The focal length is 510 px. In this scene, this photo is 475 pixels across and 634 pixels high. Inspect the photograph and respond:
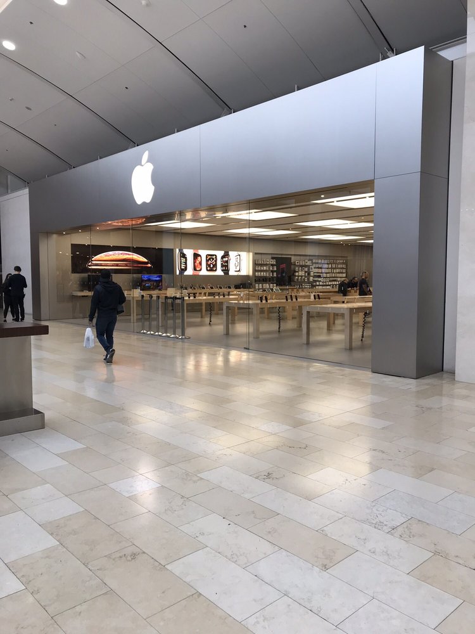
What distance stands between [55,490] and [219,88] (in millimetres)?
10499

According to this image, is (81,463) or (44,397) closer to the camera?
(81,463)

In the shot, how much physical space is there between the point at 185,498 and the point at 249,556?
868 millimetres

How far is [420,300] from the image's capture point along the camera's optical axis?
7.42 m

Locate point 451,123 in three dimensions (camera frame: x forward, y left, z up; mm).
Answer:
(7703, -3251, 2943)

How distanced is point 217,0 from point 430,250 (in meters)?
6.08

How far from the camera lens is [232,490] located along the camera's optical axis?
12.1ft

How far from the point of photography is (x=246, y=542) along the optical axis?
9.68ft

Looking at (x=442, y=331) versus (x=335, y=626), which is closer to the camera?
(x=335, y=626)

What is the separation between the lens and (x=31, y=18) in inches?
440

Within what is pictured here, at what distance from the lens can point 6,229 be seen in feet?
70.7

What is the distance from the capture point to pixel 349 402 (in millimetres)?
6172

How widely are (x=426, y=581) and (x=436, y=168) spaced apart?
252 inches

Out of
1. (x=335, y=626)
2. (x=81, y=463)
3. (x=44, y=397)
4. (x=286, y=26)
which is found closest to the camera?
(x=335, y=626)

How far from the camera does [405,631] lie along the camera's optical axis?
220cm

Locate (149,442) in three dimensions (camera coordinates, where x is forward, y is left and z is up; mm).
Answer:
(4738, 821, -1170)

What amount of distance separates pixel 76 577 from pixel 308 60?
1019 centimetres

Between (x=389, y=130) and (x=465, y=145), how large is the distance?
1.08 metres

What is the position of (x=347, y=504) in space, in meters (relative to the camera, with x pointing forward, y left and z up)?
(3.46, -0.75, -1.28)

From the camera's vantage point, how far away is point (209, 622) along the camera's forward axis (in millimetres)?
2260

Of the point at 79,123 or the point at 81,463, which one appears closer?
the point at 81,463

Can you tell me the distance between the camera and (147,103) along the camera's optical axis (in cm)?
1323

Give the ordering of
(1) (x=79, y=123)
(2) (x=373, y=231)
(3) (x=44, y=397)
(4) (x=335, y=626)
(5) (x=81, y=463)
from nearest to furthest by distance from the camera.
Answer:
(4) (x=335, y=626)
(5) (x=81, y=463)
(3) (x=44, y=397)
(2) (x=373, y=231)
(1) (x=79, y=123)
